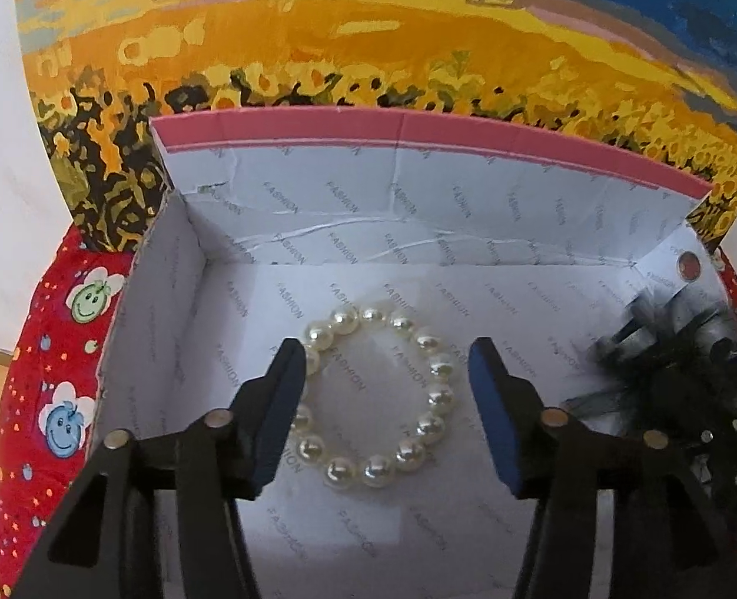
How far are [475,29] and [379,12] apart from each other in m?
0.037

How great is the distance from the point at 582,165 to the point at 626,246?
0.088m

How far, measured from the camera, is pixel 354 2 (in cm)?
9.5

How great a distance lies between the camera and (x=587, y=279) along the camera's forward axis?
0.188 metres

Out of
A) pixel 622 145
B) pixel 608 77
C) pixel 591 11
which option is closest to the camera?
pixel 591 11

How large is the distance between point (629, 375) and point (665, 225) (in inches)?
3.90

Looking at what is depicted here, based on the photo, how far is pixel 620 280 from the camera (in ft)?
0.624

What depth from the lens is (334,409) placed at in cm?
14.1

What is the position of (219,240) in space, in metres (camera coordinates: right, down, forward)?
(-0.074, -0.028, 0.166)

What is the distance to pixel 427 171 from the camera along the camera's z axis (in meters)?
0.135

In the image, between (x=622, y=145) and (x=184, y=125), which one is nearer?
(x=184, y=125)

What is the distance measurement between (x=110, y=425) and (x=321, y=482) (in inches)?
3.10

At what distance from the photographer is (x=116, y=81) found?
104 millimetres

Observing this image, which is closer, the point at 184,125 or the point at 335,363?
the point at 184,125

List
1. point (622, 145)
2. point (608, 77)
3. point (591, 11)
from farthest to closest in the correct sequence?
point (622, 145), point (608, 77), point (591, 11)

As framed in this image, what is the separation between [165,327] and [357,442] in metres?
0.091

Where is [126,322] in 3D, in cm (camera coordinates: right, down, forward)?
(-8.5, 1.0, 10.6)

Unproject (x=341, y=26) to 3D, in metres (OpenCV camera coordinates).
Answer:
(-0.011, -0.097, 0.102)

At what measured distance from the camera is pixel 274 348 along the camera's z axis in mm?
156

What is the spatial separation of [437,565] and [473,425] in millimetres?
62

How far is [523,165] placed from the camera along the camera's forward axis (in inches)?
5.11

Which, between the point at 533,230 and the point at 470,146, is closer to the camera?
the point at 470,146

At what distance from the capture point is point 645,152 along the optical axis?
142mm
